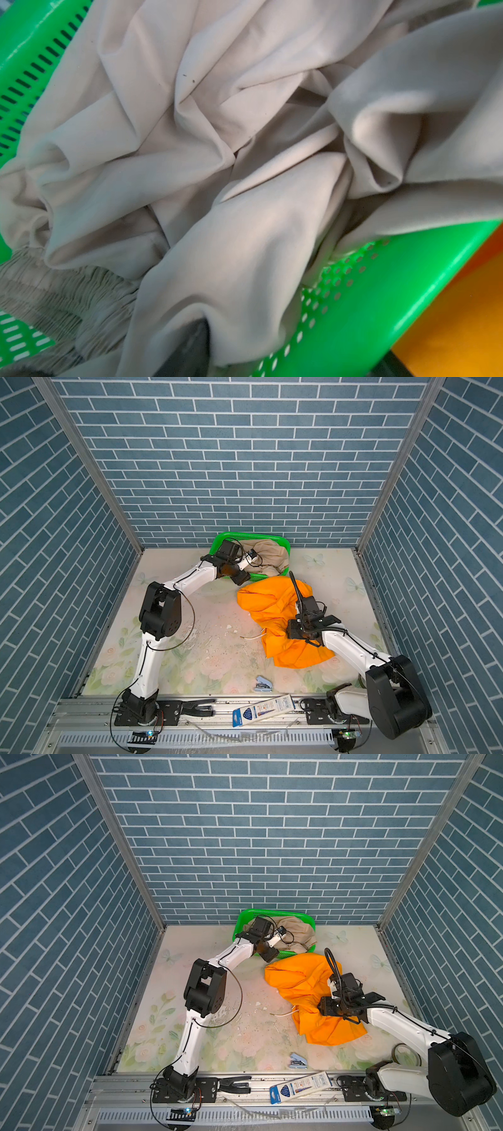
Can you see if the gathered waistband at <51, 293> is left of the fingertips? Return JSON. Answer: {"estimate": true}
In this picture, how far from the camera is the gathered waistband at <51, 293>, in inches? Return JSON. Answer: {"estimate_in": 7.4}
